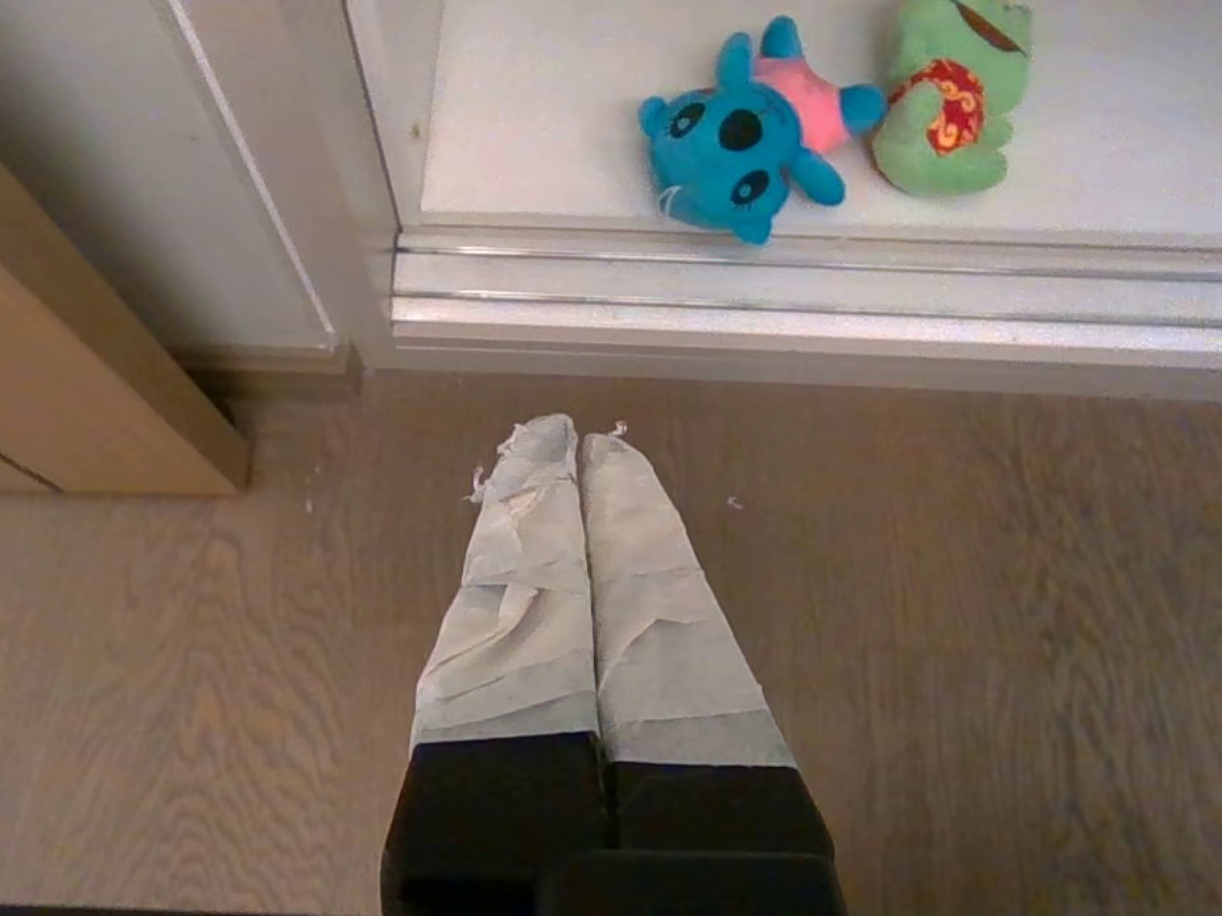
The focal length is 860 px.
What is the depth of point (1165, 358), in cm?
69.9
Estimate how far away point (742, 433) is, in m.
0.754
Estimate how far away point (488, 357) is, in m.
0.769
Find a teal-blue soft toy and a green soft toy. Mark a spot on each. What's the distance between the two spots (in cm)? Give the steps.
Teal-blue soft toy: pixel (725, 133), depth ≈ 65.5 cm
Green soft toy: pixel (941, 136), depth ≈ 67.1 cm
Gap in the image plane ≈ 17.6 cm
Depth gap = 67.1 - 65.5 = 1.6 cm
Total distance = sqrt(gap in the image plane^2 + depth gap^2) = sqrt(17.6^2 + 1.6^2) = 17.7 cm
